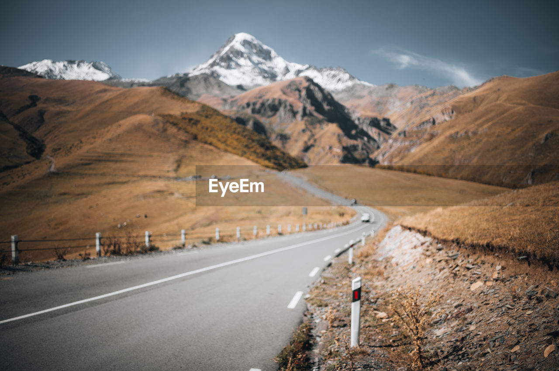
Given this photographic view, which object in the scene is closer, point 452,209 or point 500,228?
point 500,228

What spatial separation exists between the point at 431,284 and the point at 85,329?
6.78 metres

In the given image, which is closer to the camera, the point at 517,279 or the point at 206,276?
the point at 517,279

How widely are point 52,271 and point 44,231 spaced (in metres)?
43.9

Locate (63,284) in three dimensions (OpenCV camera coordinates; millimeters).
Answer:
(-5936, 2737, 7008)

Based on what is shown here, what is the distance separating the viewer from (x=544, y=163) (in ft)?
211

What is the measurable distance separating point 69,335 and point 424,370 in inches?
212

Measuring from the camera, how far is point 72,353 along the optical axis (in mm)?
3771

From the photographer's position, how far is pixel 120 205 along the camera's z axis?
49375 mm

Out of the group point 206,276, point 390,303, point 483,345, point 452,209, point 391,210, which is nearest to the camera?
point 483,345

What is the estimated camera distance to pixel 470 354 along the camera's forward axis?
2951 millimetres

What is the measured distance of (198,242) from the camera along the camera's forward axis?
18.9 m

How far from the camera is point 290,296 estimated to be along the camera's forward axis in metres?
6.73

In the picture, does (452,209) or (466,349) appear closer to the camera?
(466,349)

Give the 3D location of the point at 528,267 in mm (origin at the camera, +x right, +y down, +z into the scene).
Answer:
(3768, 1245, 3848)

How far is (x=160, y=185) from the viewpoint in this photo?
62281mm

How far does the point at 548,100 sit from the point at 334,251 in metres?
83.5

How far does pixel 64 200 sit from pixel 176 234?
45.4 meters

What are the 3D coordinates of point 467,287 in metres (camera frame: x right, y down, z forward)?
(3.31, 1.81, 4.48)

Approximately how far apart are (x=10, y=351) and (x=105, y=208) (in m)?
53.5

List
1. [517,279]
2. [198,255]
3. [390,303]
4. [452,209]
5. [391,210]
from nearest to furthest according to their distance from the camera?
[517,279] < [390,303] < [452,209] < [198,255] < [391,210]

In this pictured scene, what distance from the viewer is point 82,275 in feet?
26.6

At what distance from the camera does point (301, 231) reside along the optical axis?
29.6m
